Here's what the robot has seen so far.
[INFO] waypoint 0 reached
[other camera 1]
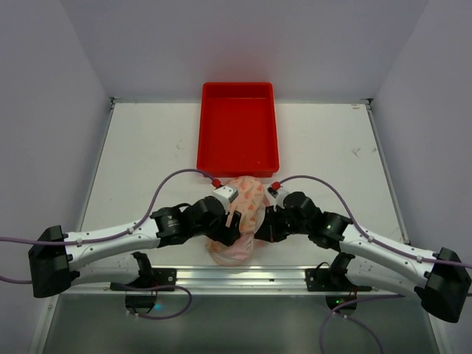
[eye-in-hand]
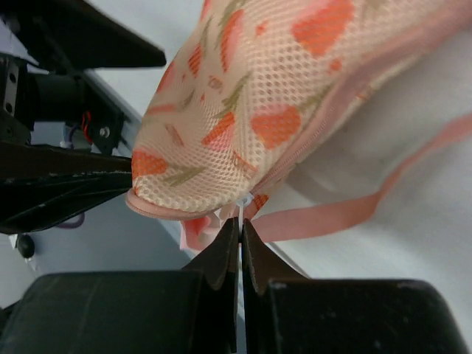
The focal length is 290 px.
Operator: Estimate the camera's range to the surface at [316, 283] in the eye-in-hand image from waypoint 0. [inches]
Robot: Its depth is about 1.3 inches.
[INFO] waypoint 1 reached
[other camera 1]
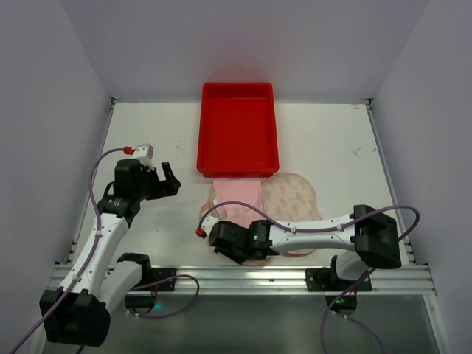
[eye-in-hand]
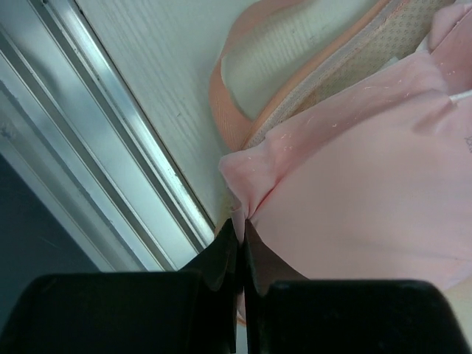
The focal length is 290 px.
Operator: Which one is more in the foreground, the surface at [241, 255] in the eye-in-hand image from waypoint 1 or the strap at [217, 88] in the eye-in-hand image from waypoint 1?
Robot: It looks like the surface at [241, 255] in the eye-in-hand image from waypoint 1 is nearer.
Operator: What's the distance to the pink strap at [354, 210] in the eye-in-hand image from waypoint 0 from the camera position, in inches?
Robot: Maybe 8.1 inches.
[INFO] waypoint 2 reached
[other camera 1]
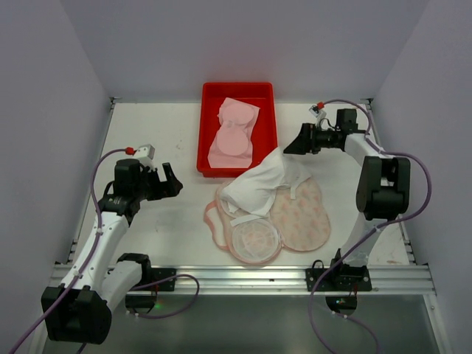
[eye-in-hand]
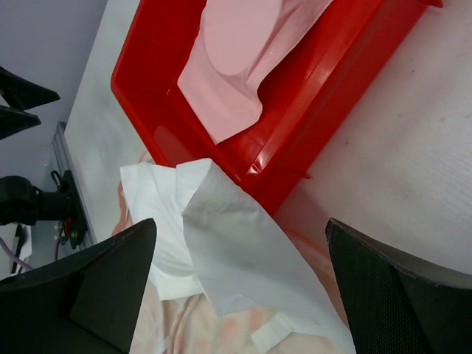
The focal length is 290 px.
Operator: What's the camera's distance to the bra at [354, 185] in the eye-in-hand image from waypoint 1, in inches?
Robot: 7.1 inches.
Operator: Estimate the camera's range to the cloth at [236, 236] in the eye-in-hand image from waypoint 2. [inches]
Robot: I'd estimate 6.5 inches.
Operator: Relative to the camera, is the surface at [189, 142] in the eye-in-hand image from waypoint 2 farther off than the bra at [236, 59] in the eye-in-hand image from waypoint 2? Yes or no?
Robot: yes
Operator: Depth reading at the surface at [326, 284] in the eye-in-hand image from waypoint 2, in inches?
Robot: The surface at [326, 284] in the eye-in-hand image from waypoint 2 sits about 8.7 inches away.
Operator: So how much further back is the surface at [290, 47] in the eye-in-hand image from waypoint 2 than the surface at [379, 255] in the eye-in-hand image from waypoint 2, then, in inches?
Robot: Estimated 6.1 inches.
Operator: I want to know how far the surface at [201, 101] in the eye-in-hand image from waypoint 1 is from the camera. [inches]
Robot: Depth: 6.9 inches.
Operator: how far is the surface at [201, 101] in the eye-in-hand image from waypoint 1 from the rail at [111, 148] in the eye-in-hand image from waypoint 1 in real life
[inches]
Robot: Somewhere around 2.5 inches.
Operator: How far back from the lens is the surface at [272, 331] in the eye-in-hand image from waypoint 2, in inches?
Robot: About 10.3 inches from the camera.
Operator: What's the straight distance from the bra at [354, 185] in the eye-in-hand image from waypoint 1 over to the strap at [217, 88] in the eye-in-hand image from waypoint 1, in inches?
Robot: Just about 4.0 inches.
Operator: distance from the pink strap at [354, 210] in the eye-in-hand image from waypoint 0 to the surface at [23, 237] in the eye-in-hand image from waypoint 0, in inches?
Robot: They're about 29.1 inches apart.
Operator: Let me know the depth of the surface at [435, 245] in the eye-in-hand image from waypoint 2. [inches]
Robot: The depth is 7.2 inches.
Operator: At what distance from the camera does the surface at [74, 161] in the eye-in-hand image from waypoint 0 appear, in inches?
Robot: Looks like 5.0 inches.
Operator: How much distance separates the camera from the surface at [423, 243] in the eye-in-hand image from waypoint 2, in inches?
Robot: It's roughly 7.4 inches from the lens.
